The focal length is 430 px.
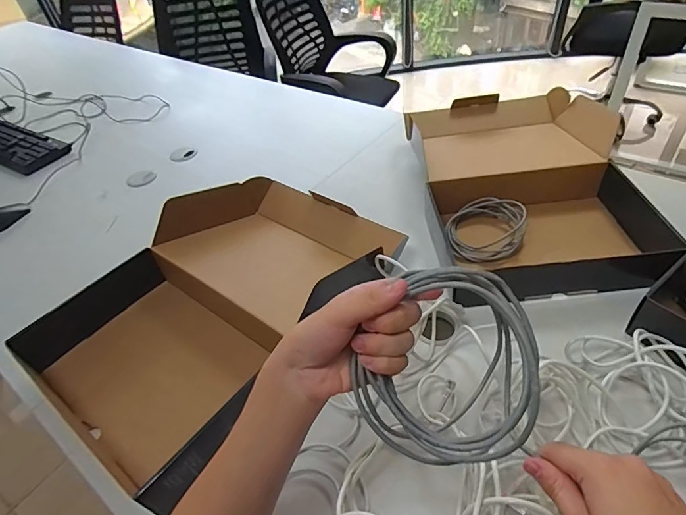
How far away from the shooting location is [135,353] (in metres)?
0.752

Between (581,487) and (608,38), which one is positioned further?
(608,38)

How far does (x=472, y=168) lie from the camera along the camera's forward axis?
80.7cm

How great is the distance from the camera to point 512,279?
0.683 m

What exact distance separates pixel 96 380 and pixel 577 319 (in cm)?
76.5

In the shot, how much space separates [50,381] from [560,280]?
0.802 metres

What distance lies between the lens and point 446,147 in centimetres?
87.5

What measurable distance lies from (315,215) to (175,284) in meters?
0.280

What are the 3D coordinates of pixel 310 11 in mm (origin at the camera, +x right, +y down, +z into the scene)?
(-147, -1142, 2020)

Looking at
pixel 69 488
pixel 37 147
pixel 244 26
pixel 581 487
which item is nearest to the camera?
pixel 581 487

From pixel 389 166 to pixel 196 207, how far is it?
41.2 cm

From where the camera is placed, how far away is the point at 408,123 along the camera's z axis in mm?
953

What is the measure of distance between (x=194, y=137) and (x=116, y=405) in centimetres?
68.2

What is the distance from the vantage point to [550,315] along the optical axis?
2.123 feet

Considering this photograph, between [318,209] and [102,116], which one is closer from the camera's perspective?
[318,209]

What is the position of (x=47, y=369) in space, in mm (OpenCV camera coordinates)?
(-444, 167, 668)

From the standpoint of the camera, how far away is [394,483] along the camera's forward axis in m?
0.497

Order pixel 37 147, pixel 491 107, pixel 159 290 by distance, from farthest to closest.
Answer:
pixel 37 147 → pixel 491 107 → pixel 159 290

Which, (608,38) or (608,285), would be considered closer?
(608,285)

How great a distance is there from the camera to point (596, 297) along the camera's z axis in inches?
25.51

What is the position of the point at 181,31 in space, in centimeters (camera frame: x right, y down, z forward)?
(-68.8, -96.6, 187.7)

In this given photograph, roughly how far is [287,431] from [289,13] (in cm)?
198.3

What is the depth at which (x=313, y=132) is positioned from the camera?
136.5 centimetres
